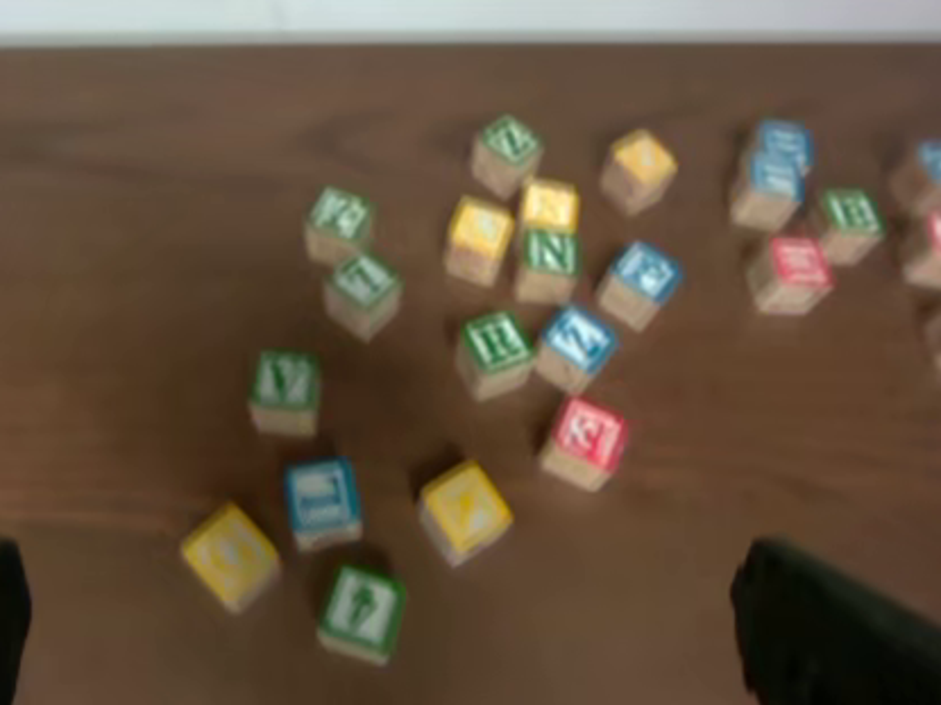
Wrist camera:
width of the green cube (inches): 1.2
